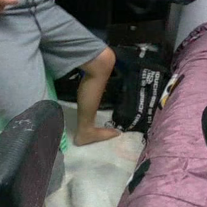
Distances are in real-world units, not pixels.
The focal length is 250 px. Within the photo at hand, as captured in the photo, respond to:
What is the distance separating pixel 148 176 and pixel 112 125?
0.721 metres

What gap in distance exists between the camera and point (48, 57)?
897mm

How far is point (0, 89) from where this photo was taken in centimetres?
65.8

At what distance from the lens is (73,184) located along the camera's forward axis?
102.4 cm

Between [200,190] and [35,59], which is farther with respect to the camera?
[35,59]

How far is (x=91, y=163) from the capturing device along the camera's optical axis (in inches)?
44.16

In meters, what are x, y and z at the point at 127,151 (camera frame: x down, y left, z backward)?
(0.228, -0.114, -1.191)

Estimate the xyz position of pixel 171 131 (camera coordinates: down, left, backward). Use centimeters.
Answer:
(7.6, -18.5, -66.3)

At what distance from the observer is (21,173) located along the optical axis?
0.207 feet

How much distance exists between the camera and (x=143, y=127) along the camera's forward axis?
4.184 feet

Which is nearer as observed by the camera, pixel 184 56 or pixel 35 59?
pixel 35 59

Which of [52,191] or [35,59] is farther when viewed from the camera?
[52,191]

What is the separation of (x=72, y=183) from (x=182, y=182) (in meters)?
0.579

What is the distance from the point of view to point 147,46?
1.164 m

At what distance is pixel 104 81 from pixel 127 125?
1.180ft

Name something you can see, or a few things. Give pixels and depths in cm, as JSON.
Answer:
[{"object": "black bag", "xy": [141, 96], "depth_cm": 121.5}]

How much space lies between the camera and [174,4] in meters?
1.100

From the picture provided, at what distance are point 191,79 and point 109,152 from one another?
20.41 inches
